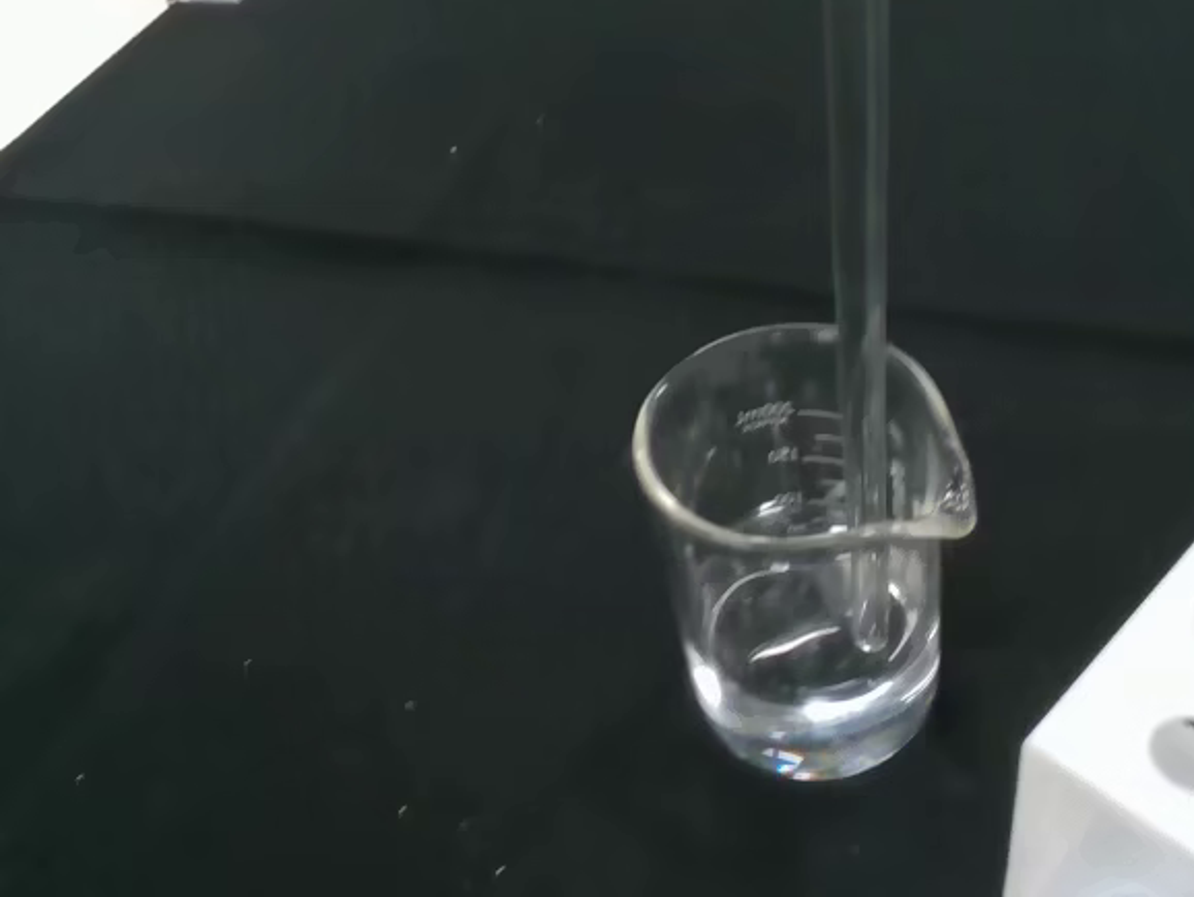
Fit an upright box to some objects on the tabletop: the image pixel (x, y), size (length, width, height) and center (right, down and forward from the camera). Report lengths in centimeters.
1. clear glass beaker: [738, 457], [6.6, 6.5, 10.1], [5.0, 3.0, 30.1] cm

